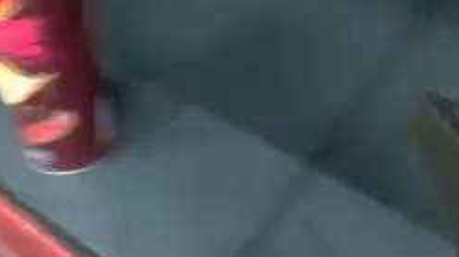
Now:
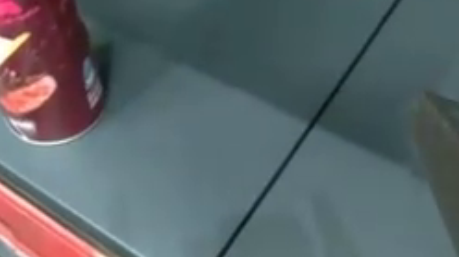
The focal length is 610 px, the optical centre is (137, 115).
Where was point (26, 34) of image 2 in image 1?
[49, 74]
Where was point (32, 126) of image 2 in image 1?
[46, 156]
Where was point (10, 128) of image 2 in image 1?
[24, 158]
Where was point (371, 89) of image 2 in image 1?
[367, 135]
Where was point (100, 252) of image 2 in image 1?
out of view
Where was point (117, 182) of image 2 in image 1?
[125, 214]
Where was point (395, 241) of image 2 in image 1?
out of view
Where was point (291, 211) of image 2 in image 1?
[289, 249]
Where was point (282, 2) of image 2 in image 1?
[285, 48]
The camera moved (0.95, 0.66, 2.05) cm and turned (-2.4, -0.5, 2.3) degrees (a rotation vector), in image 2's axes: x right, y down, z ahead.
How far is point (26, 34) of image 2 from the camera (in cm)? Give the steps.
Match in image 1: (49, 74)
Lens distortion: small
Corrected for the turn = (49, 74) rotated by (2.4, 0.5, -2.3) degrees = (52, 52)
Shift in x = 52 − 26 = 26 px
Pixels from centre = 52 − 137 = -85 px
Depth = (focal length × move right − pixels from centre × move ahead) / shift = (610 × 0.95 − (-85) × 2.05) / 26 = (579.5 − (-174.25)) / 26 = 753.75 / 26 = 29.0 cm
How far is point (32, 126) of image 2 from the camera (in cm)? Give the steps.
Match in image 1: (46, 156)
Lens distortion: small
Corrected for the turn = (46, 156) rotated by (2.4, 0.5, -2.3) degrees = (53, 134)
Shift in x = 53 − 32 = 21 px
Pixels from centre = 53 − 137 = -84 px
Depth = (focal length × move right − pixels from centre × move ahead) / shift = (610 × 0.95 − (-84) × 2.05) / 21 = (579.5 − (-172.2)) / 21 = 751.7 / 21 = 35.8 cm
